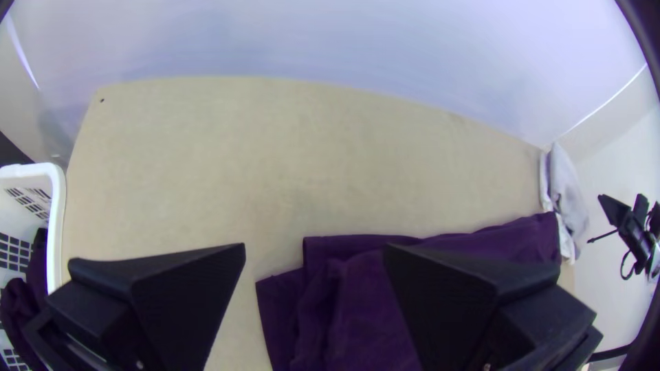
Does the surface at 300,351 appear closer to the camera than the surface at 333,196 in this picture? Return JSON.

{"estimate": true}

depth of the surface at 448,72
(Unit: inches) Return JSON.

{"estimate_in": 16.2}

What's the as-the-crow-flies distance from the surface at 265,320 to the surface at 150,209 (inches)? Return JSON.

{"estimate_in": 6.0}

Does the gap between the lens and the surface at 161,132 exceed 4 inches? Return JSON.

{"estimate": true}

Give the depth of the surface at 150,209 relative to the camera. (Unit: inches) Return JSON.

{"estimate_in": 7.6}

